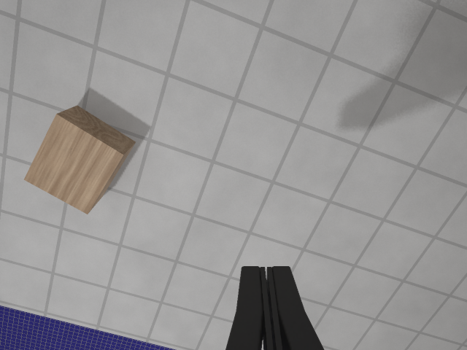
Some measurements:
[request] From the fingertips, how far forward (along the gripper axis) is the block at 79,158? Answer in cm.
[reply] 8.4
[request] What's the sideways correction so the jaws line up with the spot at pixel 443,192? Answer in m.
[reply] 0.147 to the right
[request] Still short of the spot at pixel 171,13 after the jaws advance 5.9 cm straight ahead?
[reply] yes
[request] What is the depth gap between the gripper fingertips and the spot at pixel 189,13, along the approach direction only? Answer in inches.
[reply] 4.6
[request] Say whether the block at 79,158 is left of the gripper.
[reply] yes
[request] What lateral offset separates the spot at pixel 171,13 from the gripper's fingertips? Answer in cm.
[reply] 5.5 to the left
